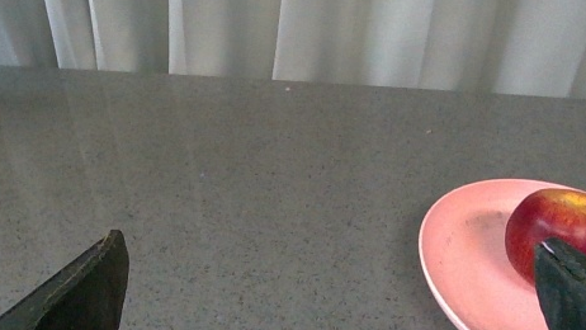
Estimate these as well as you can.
<question>Is the apple located at a straight-line distance greater than 23 cm from the gripper's fingertips?</question>
<answer>yes</answer>
<question>vertically in the picture, does the plate @ (x=492, y=306) go down or up to reach the apple?</question>
<answer>up</answer>
<question>Based on the image, should the gripper go right or left to line up with the plate @ (x=492, y=306)?</question>
<answer>right</answer>
